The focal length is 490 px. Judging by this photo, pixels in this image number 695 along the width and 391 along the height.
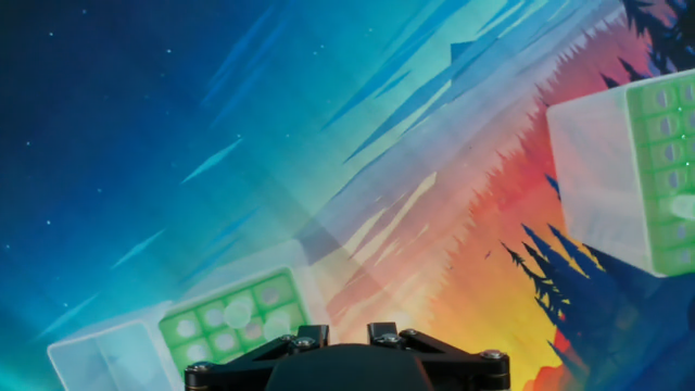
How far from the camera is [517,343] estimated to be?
0.455m

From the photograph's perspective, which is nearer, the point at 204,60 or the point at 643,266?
the point at 643,266

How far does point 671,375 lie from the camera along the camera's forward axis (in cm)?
46.7

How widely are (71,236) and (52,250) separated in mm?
20

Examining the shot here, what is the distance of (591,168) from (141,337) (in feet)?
1.298

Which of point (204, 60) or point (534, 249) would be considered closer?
point (204, 60)

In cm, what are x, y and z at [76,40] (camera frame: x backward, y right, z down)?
(-40.6, -22.7, -13.3)

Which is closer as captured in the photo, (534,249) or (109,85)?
(109,85)

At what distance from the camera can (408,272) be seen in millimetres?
442

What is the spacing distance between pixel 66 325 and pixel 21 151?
15.4 cm

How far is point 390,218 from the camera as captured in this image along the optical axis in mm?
436

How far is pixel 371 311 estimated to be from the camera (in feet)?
1.456

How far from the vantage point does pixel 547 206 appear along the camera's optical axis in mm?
442

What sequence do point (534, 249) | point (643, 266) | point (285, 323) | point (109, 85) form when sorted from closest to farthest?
point (285, 323), point (643, 266), point (109, 85), point (534, 249)

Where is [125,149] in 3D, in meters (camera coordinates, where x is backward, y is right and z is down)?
(-0.417, -0.192, -0.045)

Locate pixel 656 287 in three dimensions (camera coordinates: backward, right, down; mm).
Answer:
(-456, 282, 79)

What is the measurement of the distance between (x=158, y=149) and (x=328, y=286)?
18.9 cm

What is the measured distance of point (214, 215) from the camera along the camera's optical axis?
427 mm

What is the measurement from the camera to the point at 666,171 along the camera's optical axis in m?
0.308

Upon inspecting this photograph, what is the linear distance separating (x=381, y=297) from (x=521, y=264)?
131 mm

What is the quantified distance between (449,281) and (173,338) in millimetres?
244

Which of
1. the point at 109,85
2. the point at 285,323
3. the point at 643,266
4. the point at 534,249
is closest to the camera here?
the point at 285,323

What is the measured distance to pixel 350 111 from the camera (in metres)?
0.424
